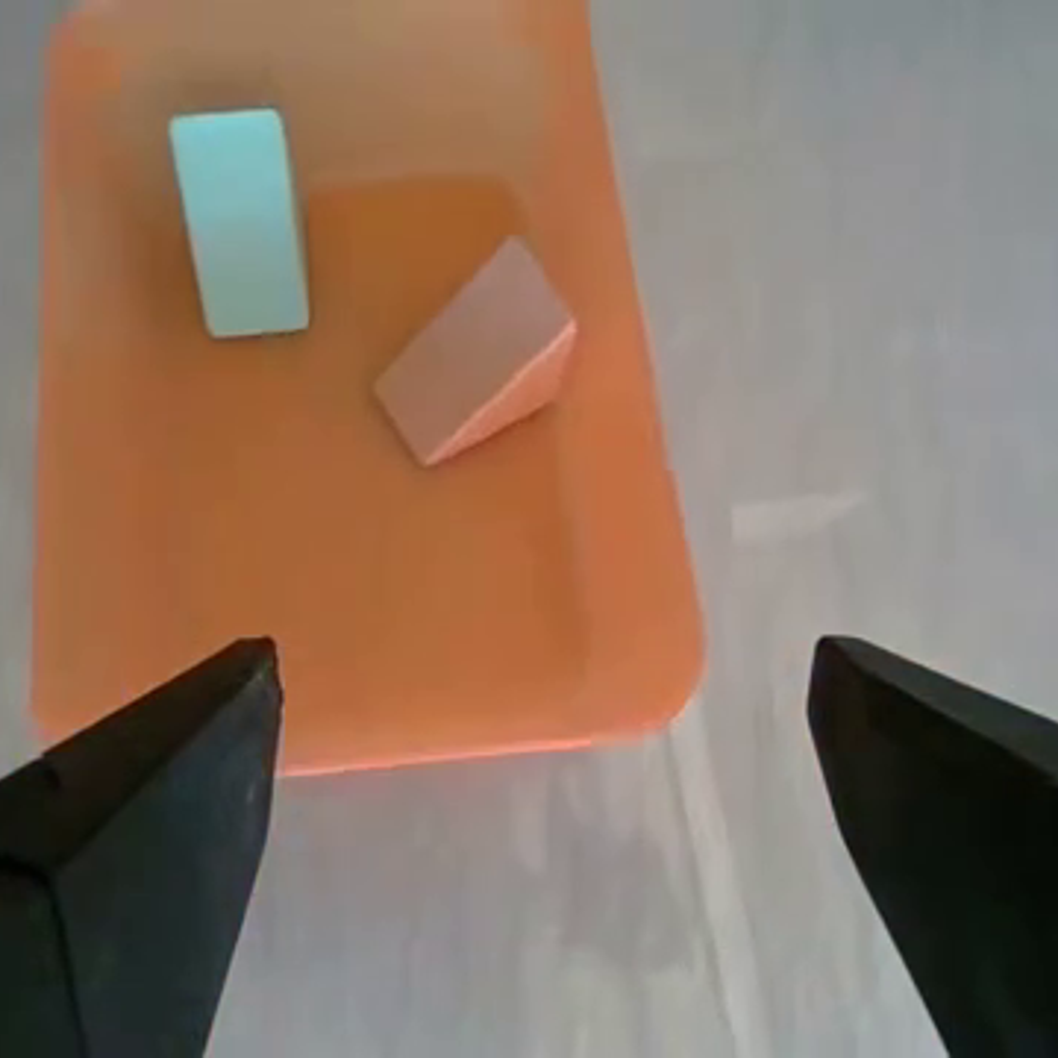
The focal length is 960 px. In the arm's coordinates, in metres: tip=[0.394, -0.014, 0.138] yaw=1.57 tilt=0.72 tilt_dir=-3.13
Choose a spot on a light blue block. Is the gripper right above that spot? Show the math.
Light blue block: at (239, 218)
Spot straight below the gripper: (495, 804)
Offset right in the image: about -0.067 m
Offset up in the image: about 0.146 m
Image right, in the arm's axes = (cos(yaw), sin(yaw)) = (cos(1.57), sin(1.57)) = (0.001, 1.000)
Image up, in the arm's axes = (-sin(yaw), cos(yaw)) = (-1.000, 0.001)
Move = offset right * image right + offset up * image up = -0.067 * (0.001, 1.000) + 0.146 * (-1.000, 0.001) = (-0.146, -0.067) m
New position = tip + move = (0.394, -0.014) + (-0.146, -0.067) = (0.248, -0.081) m
Length of the move = sqrt((-0.146)^2 + (-0.067)^2) = 0.161 m
Lined up (within 0.02 m)? 0.161 >= 0.02, so no
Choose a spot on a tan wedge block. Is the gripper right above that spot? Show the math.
Tan wedge block: at (474, 348)
Spot straight below the gripper: (495, 804)
Offset right in the image: about -0.005 m
Offset up in the image: about 0.109 m
Image right, in the arm's axes = (cos(yaw), sin(yaw)) = (cos(1.57), sin(1.57)) = (0.001, 1.000)
Image up, in the arm's axes = (-sin(yaw), cos(yaw)) = (-1.000, 0.001)
Move = offset right * image right + offset up * image up = -0.005 * (0.001, 1.000) + 0.109 * (-1.000, 0.001) = (-0.109, -0.005) m
New position = tip + move = (0.394, -0.014) + (-0.109, -0.005) = (0.285, -0.019) m
Length of the move = sqrt((-0.109)^2 + (-0.005)^2) = 0.109 m
Lined up (within 0.02 m)? 0.109 >= 0.02, so no
